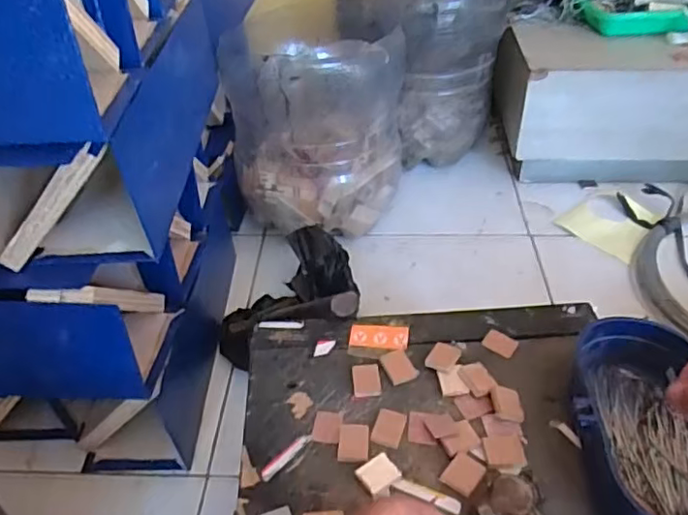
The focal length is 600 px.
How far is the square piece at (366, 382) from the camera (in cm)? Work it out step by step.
Endpoints: (366, 364), (366, 397)
True span: about 2.4 cm
Span in the image = 397 - 364 = 33 px
Distance = focal length * true span / span in the image = 600 * 2.4 / 33 = 43.6 cm
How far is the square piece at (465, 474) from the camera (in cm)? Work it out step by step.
Endpoints: (474, 458), (453, 490)
True span: about 2.4 cm
Span in the image = sqrt((474 - 453)^2 + (490 - 458)^2) = 38 px
Distance = focal length * true span / span in the image = 600 * 2.4 / 38 = 37.9 cm
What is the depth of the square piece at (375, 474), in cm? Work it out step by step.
Endpoints: (365, 487), (394, 463)
True span: about 2.4 cm
Span in the image = sqrt((394 - 365)^2 + (487 - 463)^2) = 38 px
Distance = focal length * true span / span in the image = 600 * 2.4 / 38 = 37.9 cm
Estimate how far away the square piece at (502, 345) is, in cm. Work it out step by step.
Endpoints: (485, 335), (515, 352)
True span: about 2.6 cm
Span in the image = sqrt((515 - 485)^2 + (352 - 335)^2) = 34 px
Distance = focal length * true span / span in the image = 600 * 2.6 / 34 = 45.9 cm
